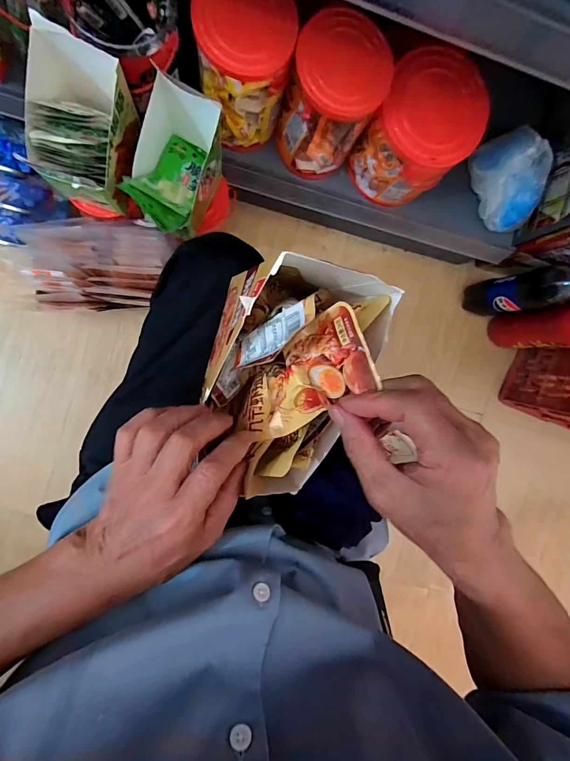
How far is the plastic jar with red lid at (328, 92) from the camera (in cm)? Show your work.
Endpoints: (353, 9), (313, 178)
Physical span ≈ 26.6 cm
Span in the image = sqrt((353 - 313)^2 + (178 - 9)^2) = 174 px
Focal length ≈ 370 px
Depth = focal length * physical span / span in the image = 370 * 26.6 / 174 = 56.6 cm
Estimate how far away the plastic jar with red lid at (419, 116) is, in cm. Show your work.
Endpoints: (461, 52), (383, 206)
Physical span ≈ 28.1 cm
Span in the image = sqrt((461 - 383)^2 + (206 - 52)^2) = 173 px
Depth = focal length * physical span / span in the image = 370 * 28.1 / 173 = 60.1 cm
